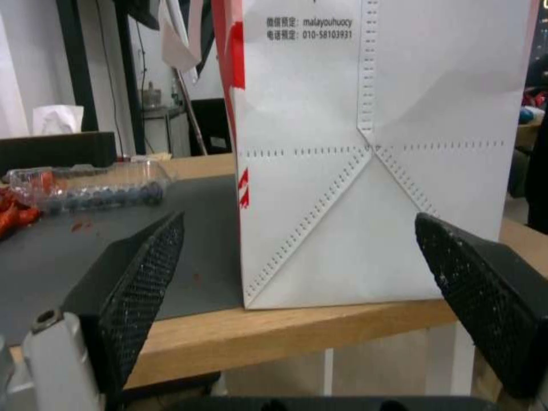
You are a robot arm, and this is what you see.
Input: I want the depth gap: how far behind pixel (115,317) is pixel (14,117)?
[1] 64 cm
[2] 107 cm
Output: 1
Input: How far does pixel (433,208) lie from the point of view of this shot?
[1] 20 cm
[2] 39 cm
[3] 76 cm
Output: 1
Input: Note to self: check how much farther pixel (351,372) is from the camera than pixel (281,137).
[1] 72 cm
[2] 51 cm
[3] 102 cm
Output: 3
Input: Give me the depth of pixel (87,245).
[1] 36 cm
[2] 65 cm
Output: 1
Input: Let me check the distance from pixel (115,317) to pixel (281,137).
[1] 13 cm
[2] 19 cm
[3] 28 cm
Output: 1
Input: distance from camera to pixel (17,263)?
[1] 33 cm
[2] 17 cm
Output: 1
